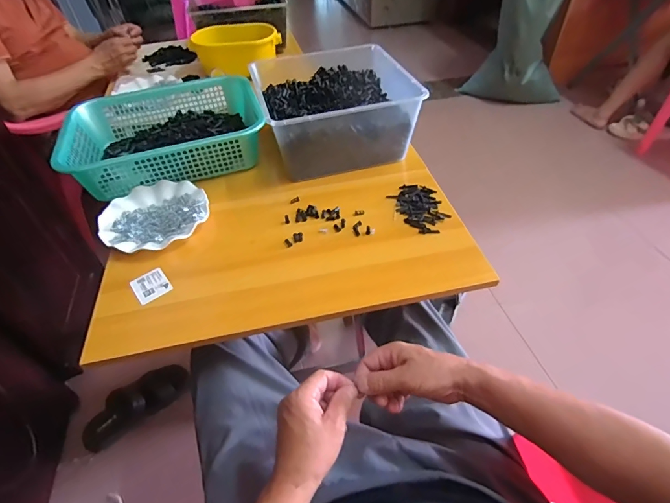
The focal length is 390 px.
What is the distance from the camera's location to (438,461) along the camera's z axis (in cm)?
47.0

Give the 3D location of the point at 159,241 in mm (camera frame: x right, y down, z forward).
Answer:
(-293, -17, 652)

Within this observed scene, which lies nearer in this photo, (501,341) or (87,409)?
(87,409)

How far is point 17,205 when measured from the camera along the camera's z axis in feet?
2.853

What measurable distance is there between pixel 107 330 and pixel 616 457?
24.13 inches

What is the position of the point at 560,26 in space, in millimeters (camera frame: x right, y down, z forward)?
(1063, -1057, 1842)

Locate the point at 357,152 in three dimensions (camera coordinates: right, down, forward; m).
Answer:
(0.043, -0.190, 0.747)

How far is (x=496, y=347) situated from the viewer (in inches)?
45.67

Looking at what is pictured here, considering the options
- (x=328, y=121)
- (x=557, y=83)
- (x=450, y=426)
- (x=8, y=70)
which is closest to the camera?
(x=450, y=426)

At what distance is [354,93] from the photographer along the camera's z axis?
85.9 cm

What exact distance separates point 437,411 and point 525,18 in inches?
70.79

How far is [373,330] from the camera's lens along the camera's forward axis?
94.1cm

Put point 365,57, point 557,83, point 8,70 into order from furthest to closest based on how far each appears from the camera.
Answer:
1. point 557,83
2. point 8,70
3. point 365,57

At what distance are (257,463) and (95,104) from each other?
0.817 m

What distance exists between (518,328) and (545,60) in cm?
151.8

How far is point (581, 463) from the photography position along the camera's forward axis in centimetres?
37.3

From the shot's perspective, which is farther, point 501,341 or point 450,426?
point 501,341

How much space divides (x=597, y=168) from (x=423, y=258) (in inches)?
61.86

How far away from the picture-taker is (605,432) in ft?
1.199

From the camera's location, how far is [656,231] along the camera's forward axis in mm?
1624

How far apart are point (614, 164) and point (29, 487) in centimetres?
220.5

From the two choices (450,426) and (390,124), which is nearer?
(450,426)

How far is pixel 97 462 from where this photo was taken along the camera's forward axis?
2.884 feet
